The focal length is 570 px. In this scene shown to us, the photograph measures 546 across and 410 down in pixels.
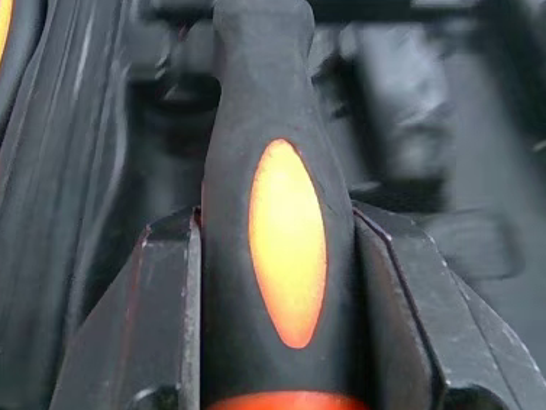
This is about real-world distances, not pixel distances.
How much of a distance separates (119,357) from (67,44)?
0.11 meters

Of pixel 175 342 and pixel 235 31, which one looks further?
pixel 235 31

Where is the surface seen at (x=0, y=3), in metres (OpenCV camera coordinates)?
(-0.075, -0.056, 0.151)

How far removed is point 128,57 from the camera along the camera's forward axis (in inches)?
5.75

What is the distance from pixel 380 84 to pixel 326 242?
8.2cm

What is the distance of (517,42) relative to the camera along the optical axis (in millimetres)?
175

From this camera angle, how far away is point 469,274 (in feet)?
0.45

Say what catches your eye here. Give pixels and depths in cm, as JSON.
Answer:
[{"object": "orange-black screwdriver", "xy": [271, 151], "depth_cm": 8.2}]

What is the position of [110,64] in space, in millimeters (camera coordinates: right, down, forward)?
(-41, -36, 142)

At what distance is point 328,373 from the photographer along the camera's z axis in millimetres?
69

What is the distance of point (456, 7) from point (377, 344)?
0.473 ft

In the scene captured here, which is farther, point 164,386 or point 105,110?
point 105,110

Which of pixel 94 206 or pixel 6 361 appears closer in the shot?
pixel 6 361

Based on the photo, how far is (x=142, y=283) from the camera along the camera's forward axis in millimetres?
66

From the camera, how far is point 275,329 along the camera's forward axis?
0.07m

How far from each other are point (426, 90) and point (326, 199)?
0.256 ft

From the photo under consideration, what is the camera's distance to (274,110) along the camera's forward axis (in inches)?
3.46

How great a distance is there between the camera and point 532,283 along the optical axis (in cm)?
13.7
